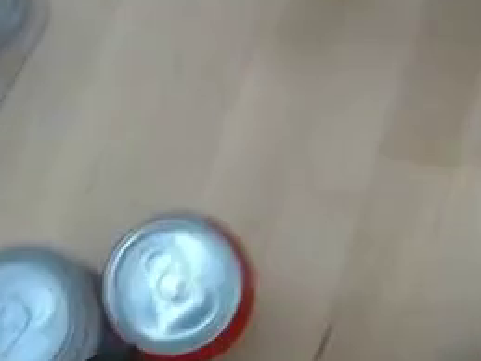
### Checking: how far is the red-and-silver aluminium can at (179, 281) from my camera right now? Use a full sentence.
In this image, the depth of the red-and-silver aluminium can at (179, 281) is roughly 23.7 centimetres.

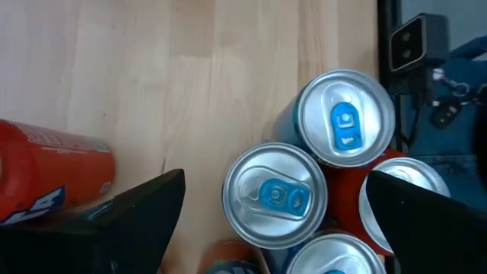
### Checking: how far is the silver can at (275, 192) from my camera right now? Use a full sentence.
In this image, the depth of the silver can at (275, 192) is roughly 12.0 centimetres.

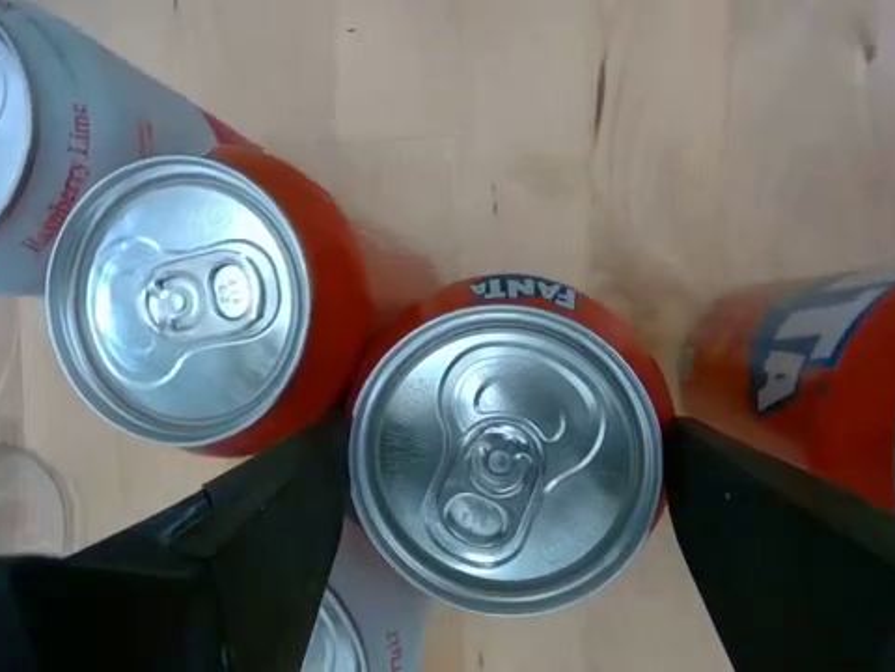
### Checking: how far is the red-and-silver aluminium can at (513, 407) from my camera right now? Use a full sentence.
In this image, the depth of the red-and-silver aluminium can at (513, 407) is roughly 9.9 centimetres.

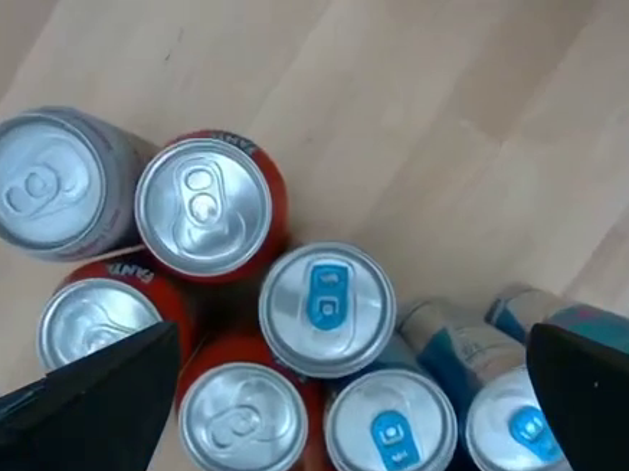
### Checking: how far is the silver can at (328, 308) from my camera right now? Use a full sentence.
In this image, the depth of the silver can at (328, 308) is roughly 17.8 centimetres.

